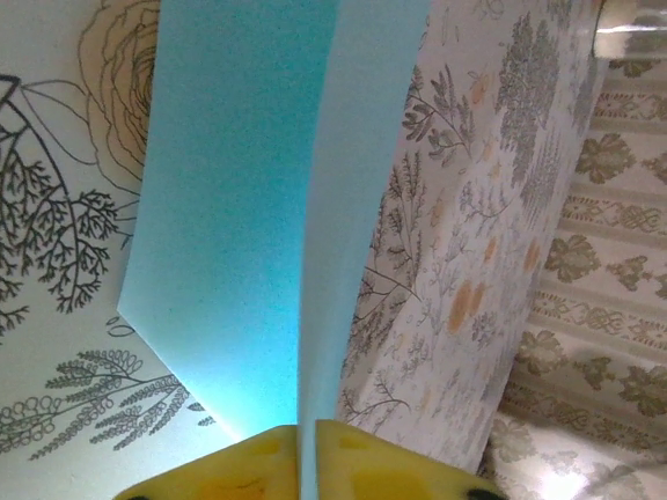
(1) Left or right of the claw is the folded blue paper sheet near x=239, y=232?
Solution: Left
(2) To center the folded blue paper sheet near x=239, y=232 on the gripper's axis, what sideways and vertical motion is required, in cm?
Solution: Left by 1 cm and up by 4 cm
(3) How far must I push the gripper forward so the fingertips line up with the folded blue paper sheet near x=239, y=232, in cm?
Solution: 2 cm
